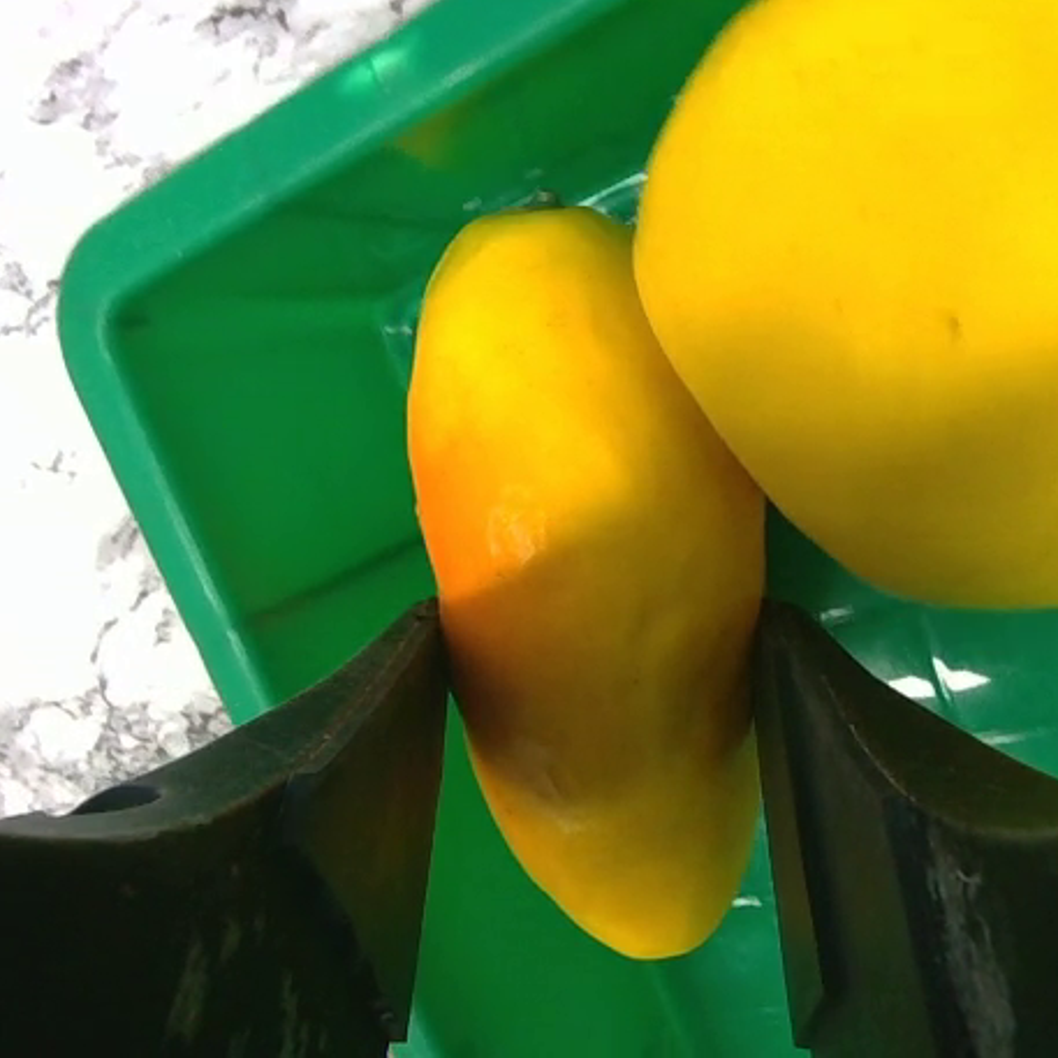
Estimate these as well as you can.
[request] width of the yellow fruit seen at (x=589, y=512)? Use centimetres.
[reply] 4.6cm
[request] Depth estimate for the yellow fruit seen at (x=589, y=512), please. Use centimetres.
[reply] 11.3cm
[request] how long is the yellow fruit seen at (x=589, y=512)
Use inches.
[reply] 4.5in
